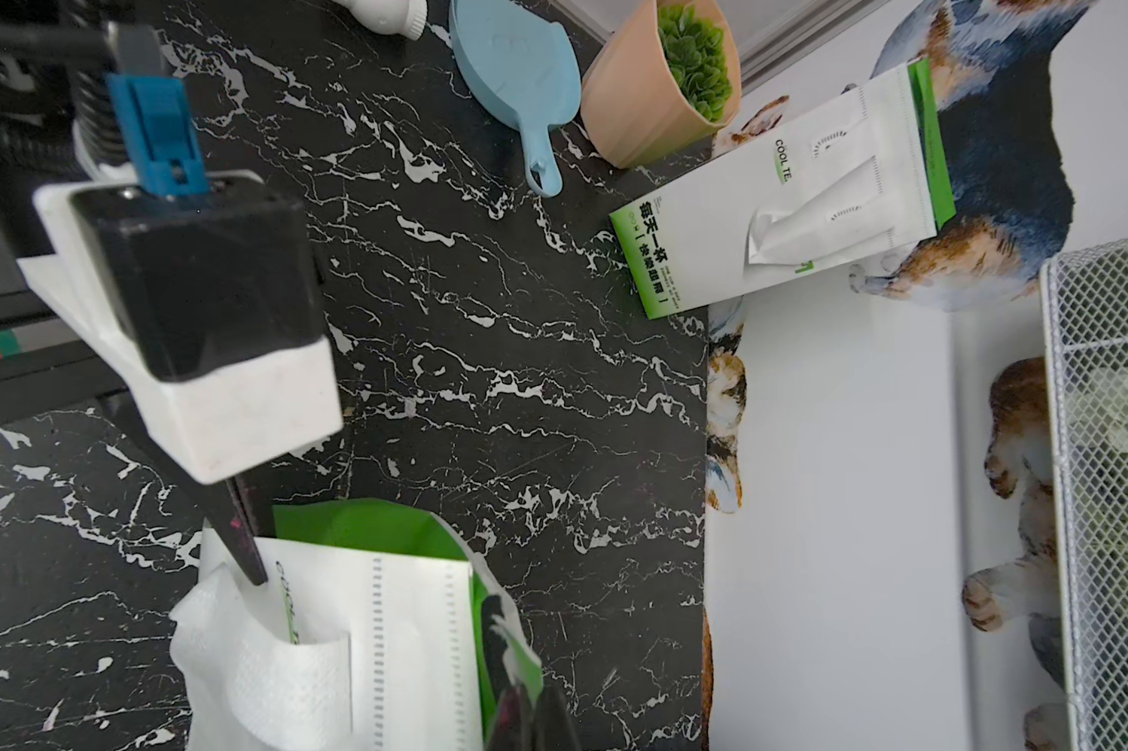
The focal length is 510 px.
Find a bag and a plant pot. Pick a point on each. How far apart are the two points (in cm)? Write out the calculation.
Bag: pixel (343, 686), depth ≈ 13.8 cm
Plant pot: pixel (640, 119), depth ≈ 48.9 cm
Difference across the image ≈ 37.6 cm
Depth difference = 48.9 − 13.8 = 35.1 cm
Total distance = √(difference across the image² + depth difference²) = √(37.6² + 35.1²) = 51.4 cm
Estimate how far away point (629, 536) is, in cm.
53.7
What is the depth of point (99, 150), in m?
0.096
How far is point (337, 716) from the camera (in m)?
0.137
